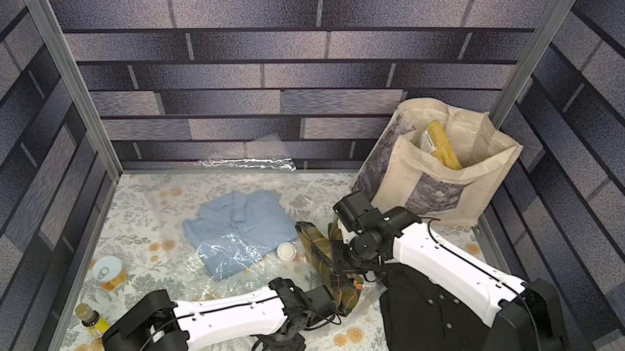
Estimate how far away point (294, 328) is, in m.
0.606
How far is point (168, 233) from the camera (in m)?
1.086
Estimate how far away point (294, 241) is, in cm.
103.0
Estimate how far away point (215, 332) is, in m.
0.492
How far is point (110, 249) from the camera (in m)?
1.045
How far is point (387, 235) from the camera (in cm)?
59.7
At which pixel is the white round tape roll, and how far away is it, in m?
(106, 269), 0.934 m
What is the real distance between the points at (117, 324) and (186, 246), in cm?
56.6
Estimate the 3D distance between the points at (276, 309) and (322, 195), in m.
0.656
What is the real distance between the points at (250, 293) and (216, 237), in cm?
47.6
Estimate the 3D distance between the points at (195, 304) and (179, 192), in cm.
71.9
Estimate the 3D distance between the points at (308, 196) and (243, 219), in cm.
22.9
